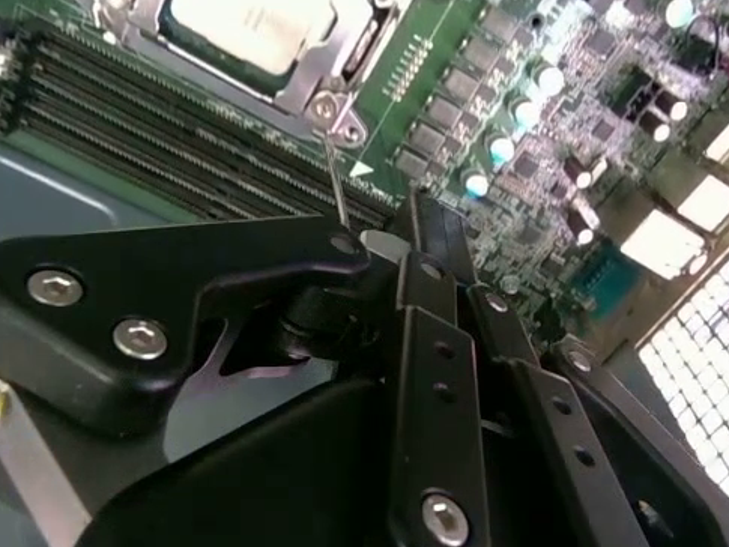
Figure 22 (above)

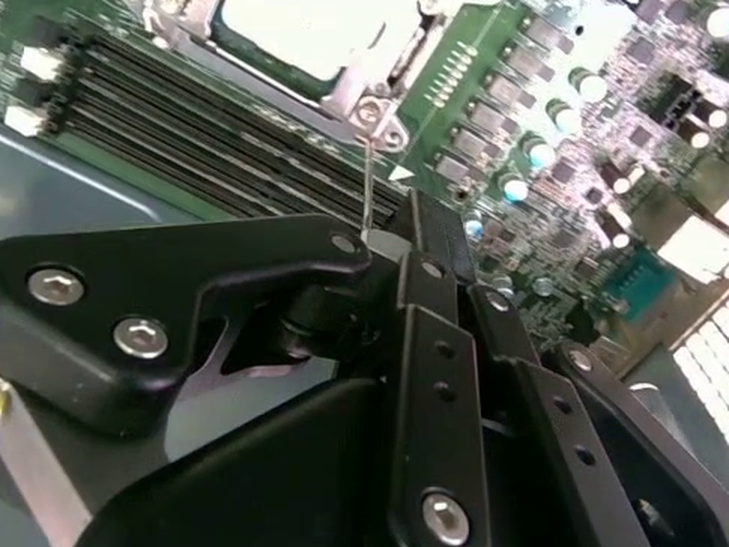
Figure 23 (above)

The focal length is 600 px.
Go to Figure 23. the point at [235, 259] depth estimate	9.7 cm.
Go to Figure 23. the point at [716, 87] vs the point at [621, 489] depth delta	11.0 cm.
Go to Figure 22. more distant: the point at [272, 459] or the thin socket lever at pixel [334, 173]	The thin socket lever at pixel [334, 173].
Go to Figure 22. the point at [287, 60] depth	18.4 cm.
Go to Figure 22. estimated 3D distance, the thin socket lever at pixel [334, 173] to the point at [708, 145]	12.3 cm.
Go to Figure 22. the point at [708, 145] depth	18.6 cm.
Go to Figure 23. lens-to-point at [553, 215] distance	21.9 cm.
